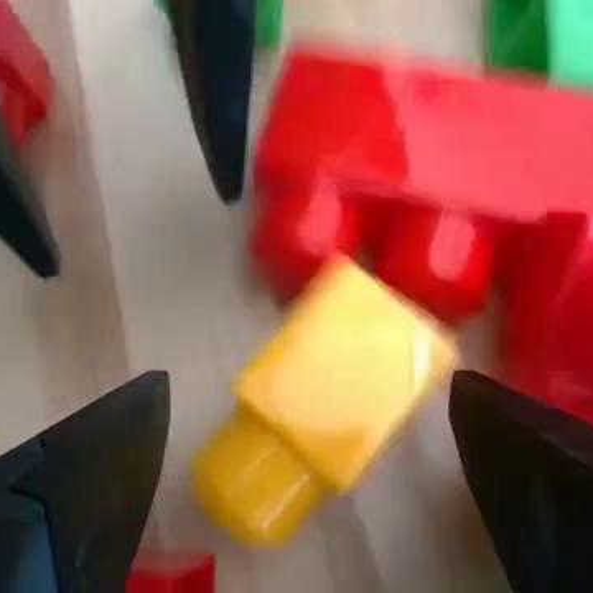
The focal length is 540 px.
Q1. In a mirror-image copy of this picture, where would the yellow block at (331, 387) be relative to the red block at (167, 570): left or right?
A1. Left.

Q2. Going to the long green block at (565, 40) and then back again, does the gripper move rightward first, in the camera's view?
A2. Yes.

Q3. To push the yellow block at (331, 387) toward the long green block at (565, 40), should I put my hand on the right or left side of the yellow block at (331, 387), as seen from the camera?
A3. Left.

